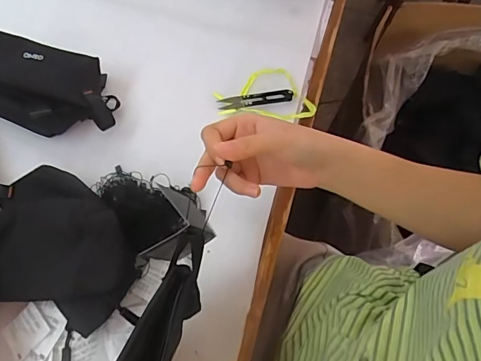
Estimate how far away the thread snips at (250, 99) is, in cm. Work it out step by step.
Endpoints: (217, 105), (293, 94)
True size ≈ 10.6 cm
Size in the image = √((293 - 217)² + (105 - 94)²) = 77 px
Focal length ≈ 420 px
Depth = focal length × true size / size in the image = 420 × 10.6 / 77 = 57.8 cm
